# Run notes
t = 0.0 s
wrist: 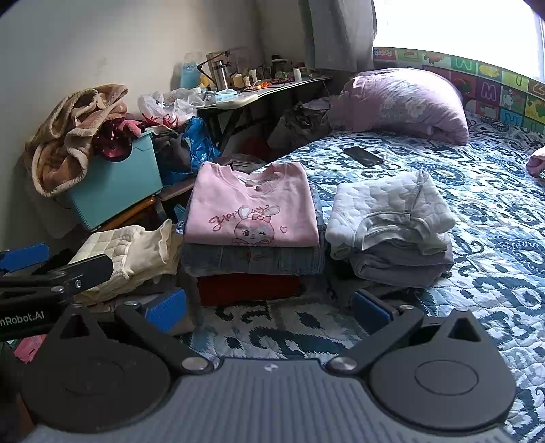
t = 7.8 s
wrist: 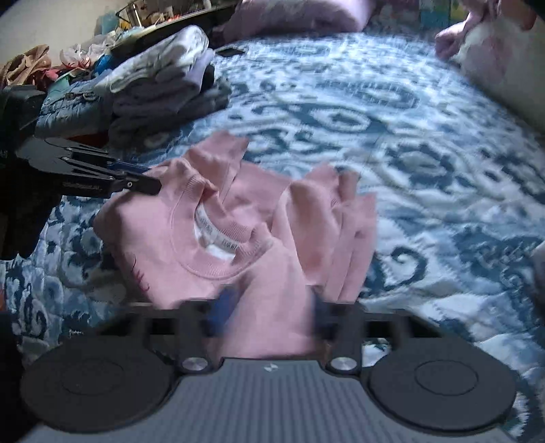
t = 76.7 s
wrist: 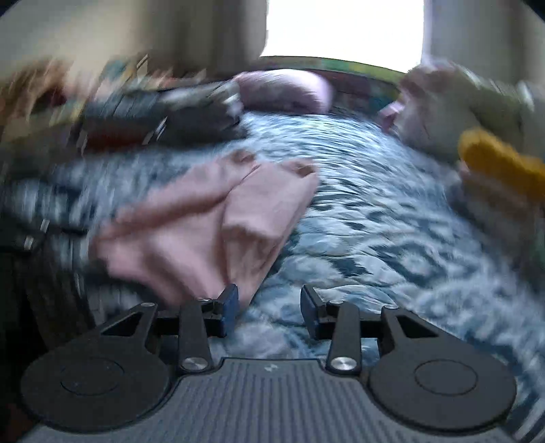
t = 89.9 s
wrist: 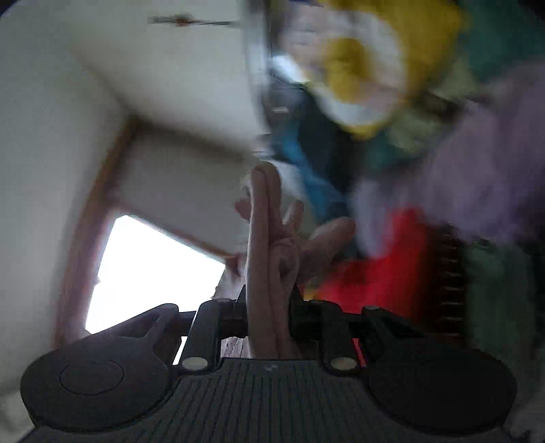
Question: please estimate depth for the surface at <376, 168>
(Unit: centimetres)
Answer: 43.6 centimeters

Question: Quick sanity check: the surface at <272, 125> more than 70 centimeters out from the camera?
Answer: yes

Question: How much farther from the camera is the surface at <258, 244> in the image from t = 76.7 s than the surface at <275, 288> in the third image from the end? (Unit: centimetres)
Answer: 9.7 centimeters

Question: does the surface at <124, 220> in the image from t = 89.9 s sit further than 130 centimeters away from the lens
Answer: yes

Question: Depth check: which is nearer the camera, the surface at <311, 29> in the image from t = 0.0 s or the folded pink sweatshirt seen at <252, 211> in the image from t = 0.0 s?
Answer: the folded pink sweatshirt seen at <252, 211> in the image from t = 0.0 s

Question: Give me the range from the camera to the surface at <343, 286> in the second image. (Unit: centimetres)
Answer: 16.7 centimeters

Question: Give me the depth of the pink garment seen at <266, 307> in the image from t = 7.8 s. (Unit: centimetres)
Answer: 13.0 centimeters

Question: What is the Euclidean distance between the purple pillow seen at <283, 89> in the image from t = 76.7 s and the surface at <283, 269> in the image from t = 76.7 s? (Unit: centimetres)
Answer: 130.2 centimeters

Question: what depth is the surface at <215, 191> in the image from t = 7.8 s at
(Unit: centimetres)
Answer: 24.0 centimeters

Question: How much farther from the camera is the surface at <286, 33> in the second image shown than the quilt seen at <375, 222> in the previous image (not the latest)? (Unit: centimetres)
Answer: 53.2 centimeters

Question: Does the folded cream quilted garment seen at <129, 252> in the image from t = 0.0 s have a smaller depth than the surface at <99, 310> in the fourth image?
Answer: yes

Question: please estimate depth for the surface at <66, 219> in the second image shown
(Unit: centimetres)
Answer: 31.3 centimeters

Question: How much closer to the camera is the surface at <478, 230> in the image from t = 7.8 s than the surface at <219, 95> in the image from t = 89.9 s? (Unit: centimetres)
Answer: 94.3 centimeters

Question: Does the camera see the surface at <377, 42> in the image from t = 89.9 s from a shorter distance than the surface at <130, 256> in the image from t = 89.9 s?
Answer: yes

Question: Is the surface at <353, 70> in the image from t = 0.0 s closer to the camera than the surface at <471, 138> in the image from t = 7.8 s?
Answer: no

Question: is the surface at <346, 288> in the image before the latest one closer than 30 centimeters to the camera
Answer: yes

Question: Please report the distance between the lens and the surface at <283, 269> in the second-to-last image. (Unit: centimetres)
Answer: 23.7 centimeters

